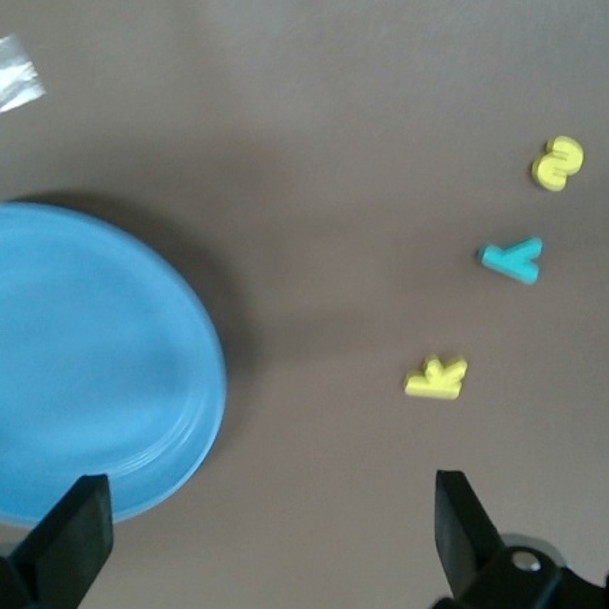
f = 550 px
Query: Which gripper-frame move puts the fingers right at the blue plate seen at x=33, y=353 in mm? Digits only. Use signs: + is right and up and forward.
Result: (-149, +4, +149)
